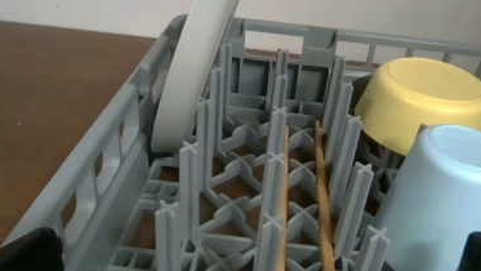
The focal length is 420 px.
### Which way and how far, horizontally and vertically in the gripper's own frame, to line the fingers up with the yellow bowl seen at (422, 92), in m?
right 0.129 and down 0.063

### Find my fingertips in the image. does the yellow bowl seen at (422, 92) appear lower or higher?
higher

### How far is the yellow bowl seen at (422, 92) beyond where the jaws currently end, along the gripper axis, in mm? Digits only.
235

